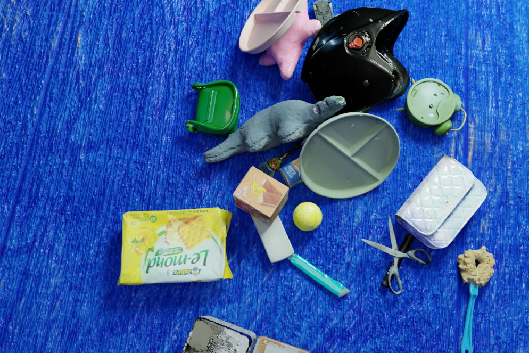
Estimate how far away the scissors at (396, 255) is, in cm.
108.7
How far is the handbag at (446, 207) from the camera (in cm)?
111.2
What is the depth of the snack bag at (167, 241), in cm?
106.6
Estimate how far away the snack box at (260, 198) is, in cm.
106.5
